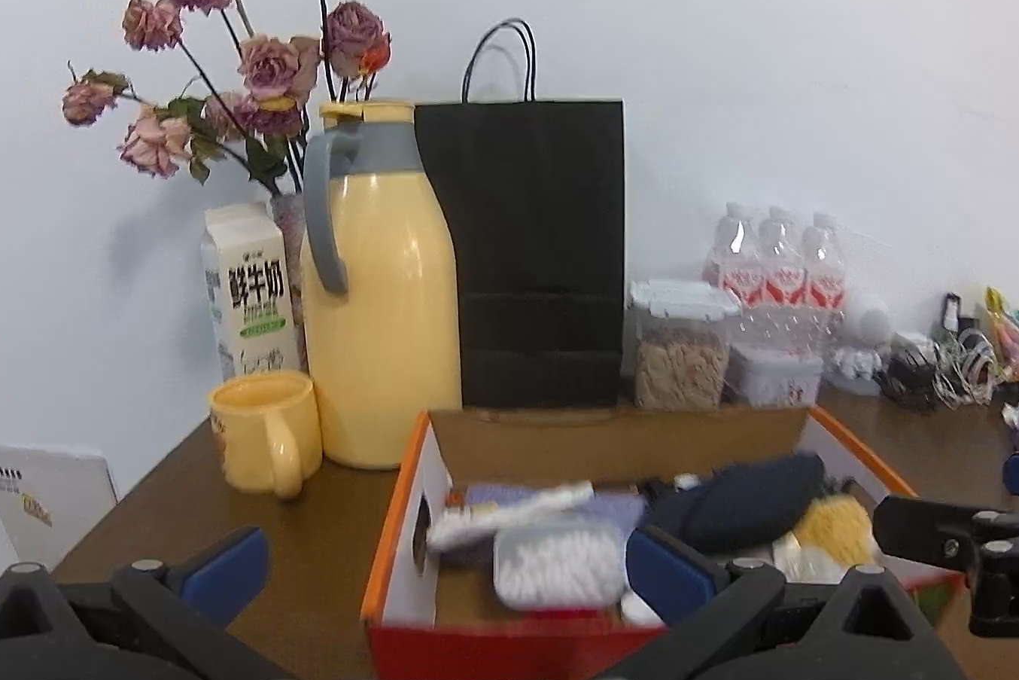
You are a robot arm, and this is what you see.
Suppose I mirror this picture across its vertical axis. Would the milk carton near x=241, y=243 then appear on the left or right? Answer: Right
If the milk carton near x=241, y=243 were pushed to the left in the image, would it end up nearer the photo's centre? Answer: No
